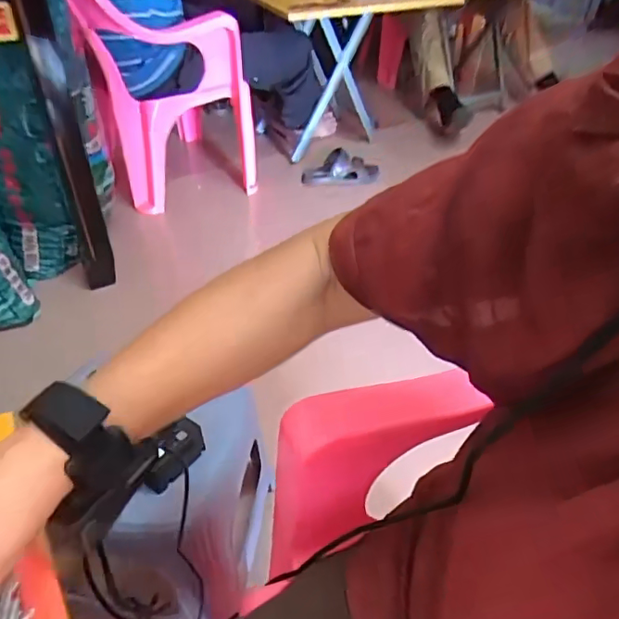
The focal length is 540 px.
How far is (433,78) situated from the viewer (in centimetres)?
210.8

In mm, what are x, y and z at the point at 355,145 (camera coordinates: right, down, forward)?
(159, -566, 1863)

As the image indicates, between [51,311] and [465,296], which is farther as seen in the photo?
[51,311]

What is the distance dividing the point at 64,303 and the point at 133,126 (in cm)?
52.2

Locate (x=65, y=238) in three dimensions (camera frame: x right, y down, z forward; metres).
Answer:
(-0.599, -0.173, 1.326)

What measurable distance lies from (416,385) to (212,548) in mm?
389

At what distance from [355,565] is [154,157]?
4.427ft

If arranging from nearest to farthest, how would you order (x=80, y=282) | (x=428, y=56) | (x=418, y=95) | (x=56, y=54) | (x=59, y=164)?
(x=56, y=54) → (x=59, y=164) → (x=80, y=282) → (x=428, y=56) → (x=418, y=95)

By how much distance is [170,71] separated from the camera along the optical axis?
54.67 inches

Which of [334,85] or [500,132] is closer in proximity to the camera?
[500,132]

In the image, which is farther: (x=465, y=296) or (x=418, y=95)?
(x=418, y=95)

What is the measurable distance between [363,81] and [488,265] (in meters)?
2.352

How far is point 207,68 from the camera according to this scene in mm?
1403

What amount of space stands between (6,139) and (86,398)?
110.9 cm

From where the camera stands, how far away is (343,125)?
2.060 metres

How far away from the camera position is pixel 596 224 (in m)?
0.215

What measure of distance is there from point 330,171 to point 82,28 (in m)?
0.797

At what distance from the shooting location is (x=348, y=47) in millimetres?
1706

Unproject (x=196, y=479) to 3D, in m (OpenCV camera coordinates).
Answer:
(-0.148, 0.224, 0.699)

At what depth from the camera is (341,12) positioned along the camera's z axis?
1.447 meters

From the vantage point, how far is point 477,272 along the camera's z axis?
27.1 centimetres

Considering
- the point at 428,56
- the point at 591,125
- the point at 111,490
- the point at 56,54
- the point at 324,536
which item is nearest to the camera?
the point at 591,125

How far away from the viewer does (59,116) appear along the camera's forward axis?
1.141 metres
